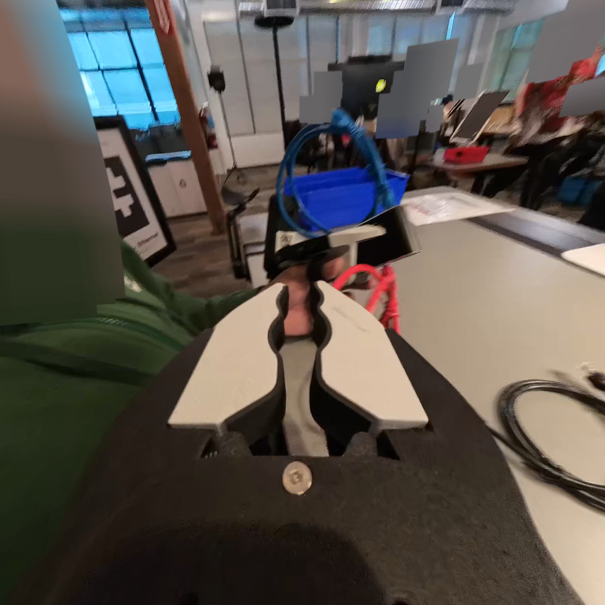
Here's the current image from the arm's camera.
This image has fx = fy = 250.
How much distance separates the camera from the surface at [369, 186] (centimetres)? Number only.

63.0

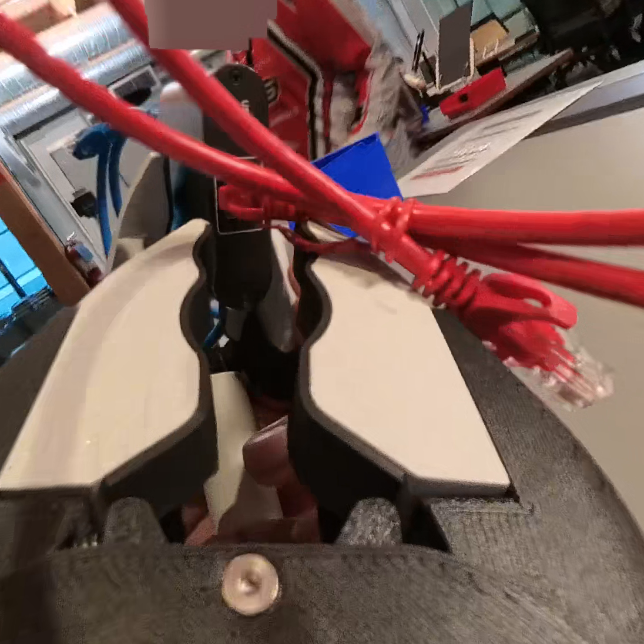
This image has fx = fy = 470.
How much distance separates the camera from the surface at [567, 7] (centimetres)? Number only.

339.2

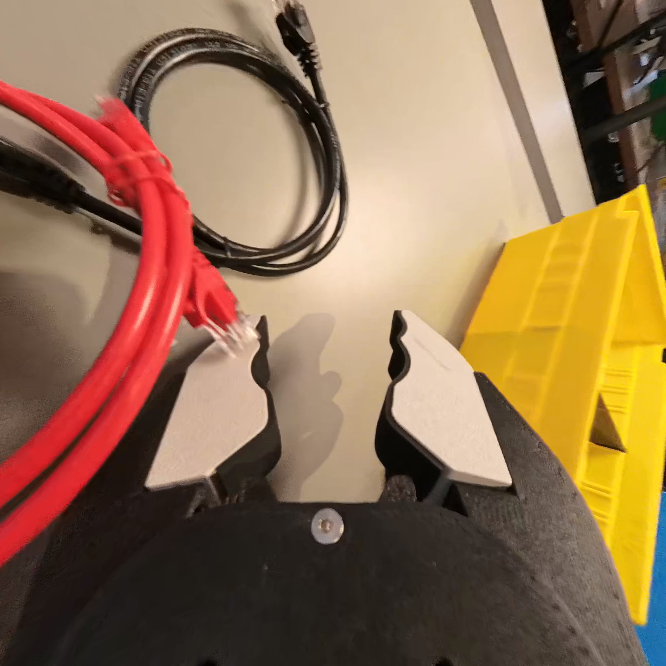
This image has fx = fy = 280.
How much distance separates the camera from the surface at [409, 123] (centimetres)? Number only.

22.2

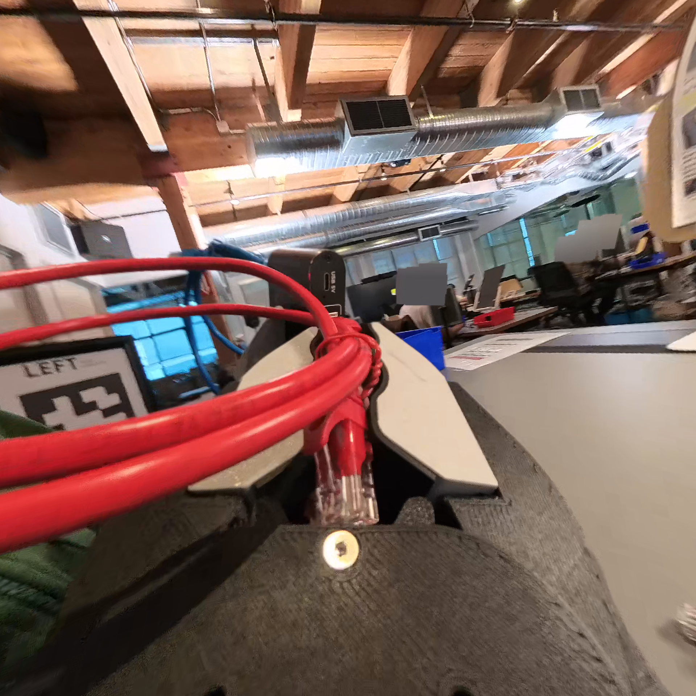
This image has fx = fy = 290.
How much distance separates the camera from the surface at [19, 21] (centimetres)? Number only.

182.0

